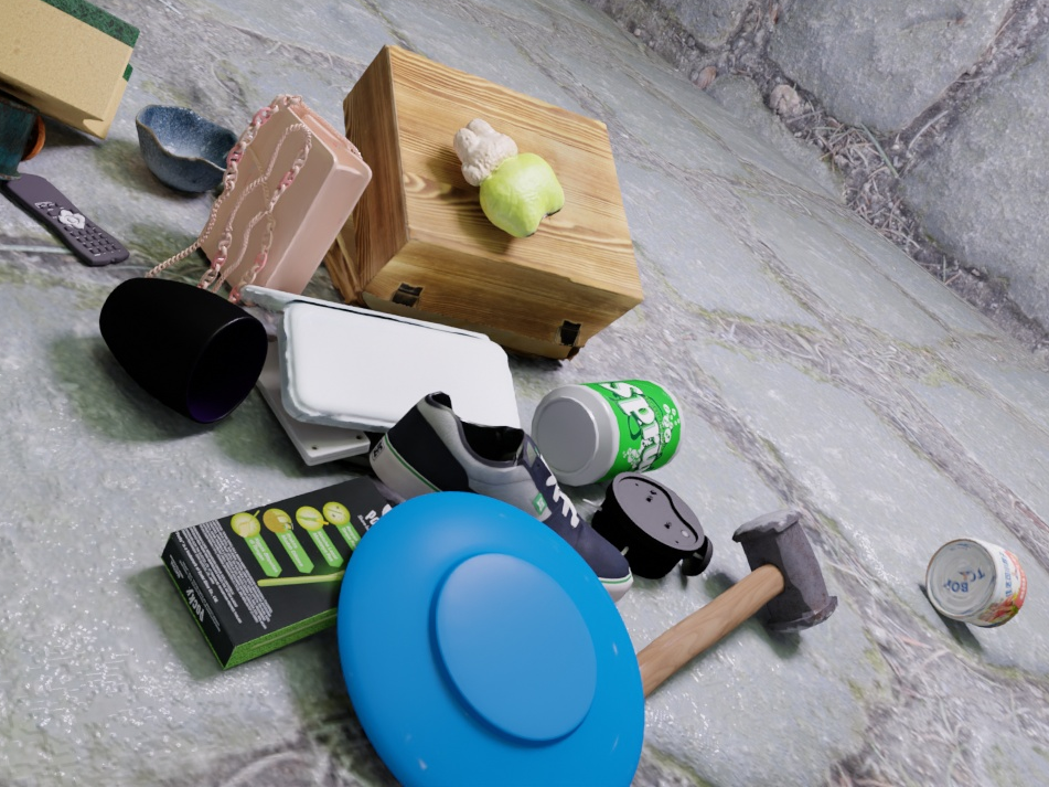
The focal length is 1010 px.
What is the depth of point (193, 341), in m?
0.684
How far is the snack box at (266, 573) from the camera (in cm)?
61.9
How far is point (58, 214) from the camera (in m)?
0.832
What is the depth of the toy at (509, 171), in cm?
91.2
